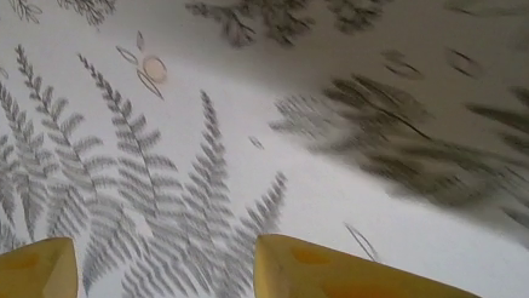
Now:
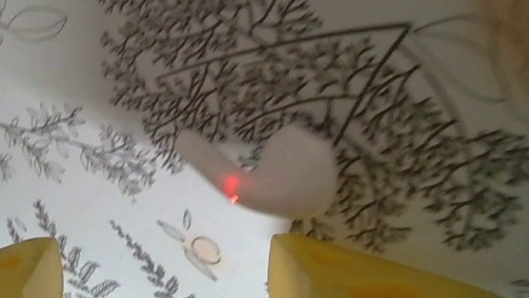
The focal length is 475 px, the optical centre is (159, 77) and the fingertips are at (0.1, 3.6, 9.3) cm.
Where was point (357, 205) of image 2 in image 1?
[272, 4]
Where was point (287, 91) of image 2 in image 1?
out of view
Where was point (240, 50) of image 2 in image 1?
out of view
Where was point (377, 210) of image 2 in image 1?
[287, 6]
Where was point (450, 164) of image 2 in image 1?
out of view
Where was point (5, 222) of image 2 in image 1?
out of view
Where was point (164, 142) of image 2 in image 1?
out of view
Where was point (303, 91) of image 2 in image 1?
out of view
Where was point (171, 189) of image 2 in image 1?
[128, 14]
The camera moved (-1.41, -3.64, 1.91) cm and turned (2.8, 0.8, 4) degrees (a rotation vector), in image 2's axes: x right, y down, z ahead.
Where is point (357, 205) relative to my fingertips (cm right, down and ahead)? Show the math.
Same point in image 1: (272, 4)
Lens distortion: small
Corrected for the turn = (272, 4) rotated by (-2.8, -0.8, -4) degrees = (260, 20)
Parallax in y = 20 - 205 = -185 px
Pixels from centre = 20 - 77 = -57 px
Depth = (focal length * move down - pixels from centre * move ahead) / parallax = (475 * (-3.64) - (-57) * 1.91) / (-185) = (-1729 - (-108.87)) / (-185) = -1620.13 / (-185) = 8.8 cm
Right of the camera = (x - centre x) * depth / focal length = (357 - 159) * 8.8 / 475 = 3.7 cm
Down from the camera = (y - centre y) * depth / focal length = (205 - 77) * 8.8 / 475 = 2.4 cm
Offset = (right, down, depth) - fingertips = (3.7, 2.4, 8.8) - (0.1, 3.6, 9.3) = (3.6, -1.2, -0.5) cm
Between the fingers? maybe
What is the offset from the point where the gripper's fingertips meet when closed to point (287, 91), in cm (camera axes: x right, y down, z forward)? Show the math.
Same point in image 1: out of view, so can't triangulate
Depth by eye ~ 8.7 cm
Right of the camera = (x - centre x) * depth / focal length = (287 - 159) * 8.7 / 475 = 2.3 cm
Down from the camera = (y - centre y) * depth / focal length = (91 - 77) * 8.7 / 475 = 0.3 cm
Offset = (right, down, depth) - fingertips = (2.3, 0.3, 8.7) - (0.1, 3.6, 9.3) = (2.2, -3.3, -0.6) cm
Between the fingers? no
